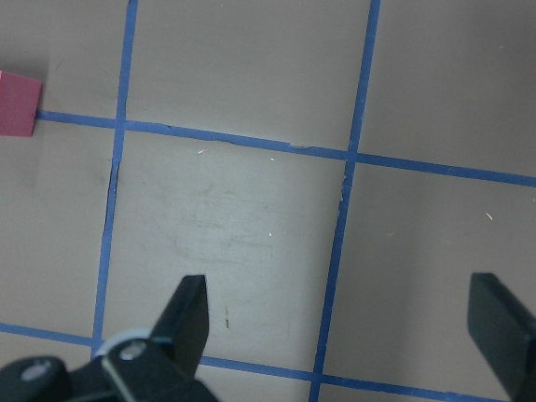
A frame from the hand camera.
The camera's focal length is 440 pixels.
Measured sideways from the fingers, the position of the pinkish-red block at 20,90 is 29.3 centimetres left.
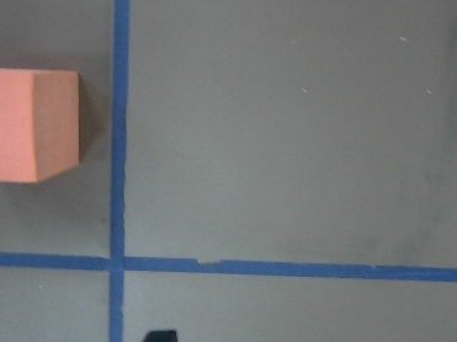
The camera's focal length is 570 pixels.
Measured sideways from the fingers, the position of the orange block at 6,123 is 18.0 centimetres left.
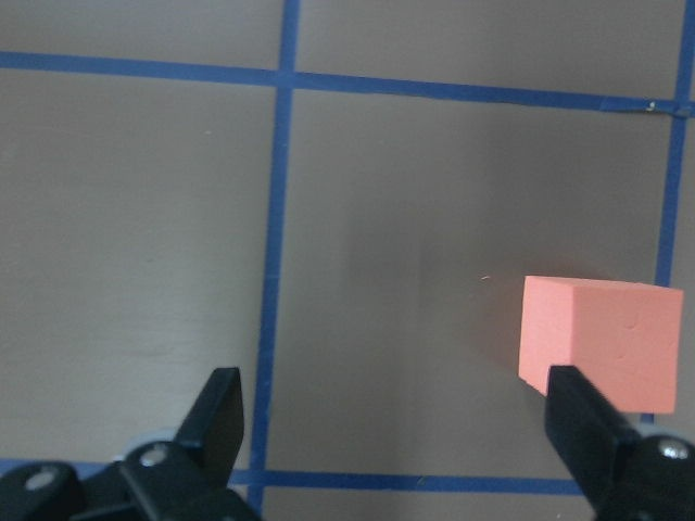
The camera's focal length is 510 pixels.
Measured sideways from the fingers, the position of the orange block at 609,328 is 11.2 centimetres right.
